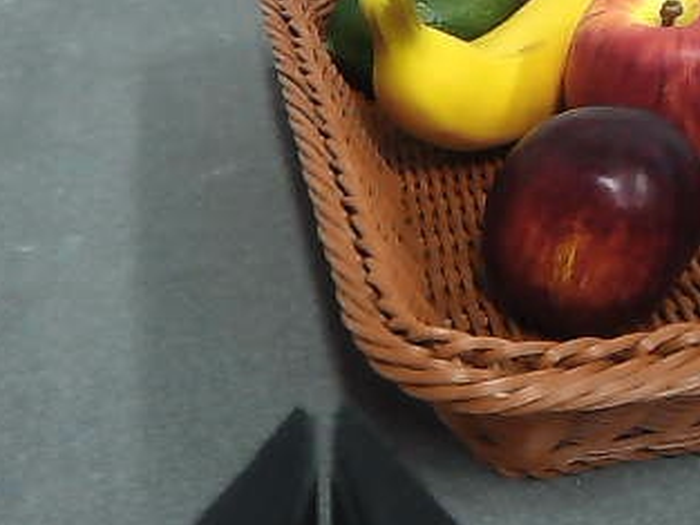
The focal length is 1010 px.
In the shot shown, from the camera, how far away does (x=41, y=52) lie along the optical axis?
0.498 metres

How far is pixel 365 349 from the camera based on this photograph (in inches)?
8.84

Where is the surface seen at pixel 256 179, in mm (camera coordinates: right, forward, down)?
(-37, 395, -32)

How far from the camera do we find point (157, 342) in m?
0.319

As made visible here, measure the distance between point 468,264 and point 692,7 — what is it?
0.112 metres

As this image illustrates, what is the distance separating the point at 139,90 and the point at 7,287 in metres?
0.146

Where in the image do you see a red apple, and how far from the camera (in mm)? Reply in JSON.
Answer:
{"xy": [674, 65], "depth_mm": 317}

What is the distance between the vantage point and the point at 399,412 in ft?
0.957

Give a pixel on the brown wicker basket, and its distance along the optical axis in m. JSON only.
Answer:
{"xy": [665, 383], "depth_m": 0.216}

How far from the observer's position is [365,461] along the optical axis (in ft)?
0.350

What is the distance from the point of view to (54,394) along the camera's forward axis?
0.301 metres

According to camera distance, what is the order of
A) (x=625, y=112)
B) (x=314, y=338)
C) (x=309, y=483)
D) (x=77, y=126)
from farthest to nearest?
(x=77, y=126), (x=314, y=338), (x=625, y=112), (x=309, y=483)

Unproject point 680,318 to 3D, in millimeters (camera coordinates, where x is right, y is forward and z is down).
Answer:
(99, 310, 17)

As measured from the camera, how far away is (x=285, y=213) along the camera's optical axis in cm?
37.6

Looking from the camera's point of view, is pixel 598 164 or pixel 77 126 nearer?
pixel 598 164

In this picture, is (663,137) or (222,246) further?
(222,246)

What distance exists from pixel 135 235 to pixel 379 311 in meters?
0.161

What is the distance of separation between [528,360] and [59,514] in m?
0.131

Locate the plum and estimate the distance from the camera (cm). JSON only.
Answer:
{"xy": [593, 215], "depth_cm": 26.9}

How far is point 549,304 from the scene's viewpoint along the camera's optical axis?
285 mm

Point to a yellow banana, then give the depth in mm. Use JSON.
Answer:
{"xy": [515, 36], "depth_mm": 372}

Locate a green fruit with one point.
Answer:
(434, 5)
